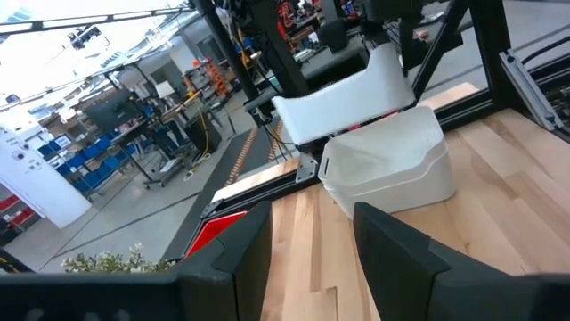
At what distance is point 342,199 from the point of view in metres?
0.470

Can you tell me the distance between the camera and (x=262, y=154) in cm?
333.1

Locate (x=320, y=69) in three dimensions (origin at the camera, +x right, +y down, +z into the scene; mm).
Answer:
(110, -312, 965)

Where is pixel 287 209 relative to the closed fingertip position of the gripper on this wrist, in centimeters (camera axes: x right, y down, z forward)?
(-1.0, 8.5, 54.7)

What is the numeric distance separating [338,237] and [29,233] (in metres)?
6.200

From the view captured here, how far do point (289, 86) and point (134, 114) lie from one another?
4671 mm

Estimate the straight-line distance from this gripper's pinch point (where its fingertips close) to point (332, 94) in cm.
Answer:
31.1

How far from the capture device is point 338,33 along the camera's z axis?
0.383 metres

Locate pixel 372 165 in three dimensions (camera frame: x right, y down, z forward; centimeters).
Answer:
(16.4, 0.4, 55.4)

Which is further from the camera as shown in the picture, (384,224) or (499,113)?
(499,113)

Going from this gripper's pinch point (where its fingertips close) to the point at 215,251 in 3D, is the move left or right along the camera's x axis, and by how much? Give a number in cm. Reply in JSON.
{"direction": "left", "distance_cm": 2.7}

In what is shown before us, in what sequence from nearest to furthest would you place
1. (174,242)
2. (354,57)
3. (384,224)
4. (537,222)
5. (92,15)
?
(384,224), (537,222), (354,57), (174,242), (92,15)

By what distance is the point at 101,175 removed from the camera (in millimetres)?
4782

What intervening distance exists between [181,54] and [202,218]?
15.909ft

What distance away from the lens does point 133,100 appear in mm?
4526

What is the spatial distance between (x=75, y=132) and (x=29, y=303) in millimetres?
5662

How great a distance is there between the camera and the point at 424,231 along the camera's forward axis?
0.418 m

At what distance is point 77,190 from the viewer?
4.572m

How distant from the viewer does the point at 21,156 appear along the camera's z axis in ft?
13.603

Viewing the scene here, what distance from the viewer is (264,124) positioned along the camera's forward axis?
48.18 inches

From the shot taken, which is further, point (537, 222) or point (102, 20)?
point (102, 20)

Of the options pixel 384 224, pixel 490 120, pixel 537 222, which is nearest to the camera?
pixel 384 224

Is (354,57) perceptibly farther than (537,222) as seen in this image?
Yes

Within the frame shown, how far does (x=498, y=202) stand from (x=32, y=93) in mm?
5708

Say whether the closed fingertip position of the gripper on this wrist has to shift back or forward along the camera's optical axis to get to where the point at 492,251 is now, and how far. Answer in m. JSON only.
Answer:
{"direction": "forward", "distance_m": 0.237}

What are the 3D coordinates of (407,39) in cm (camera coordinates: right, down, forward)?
(15.4, -15.8, 36.6)

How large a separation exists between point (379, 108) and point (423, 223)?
19.0 cm
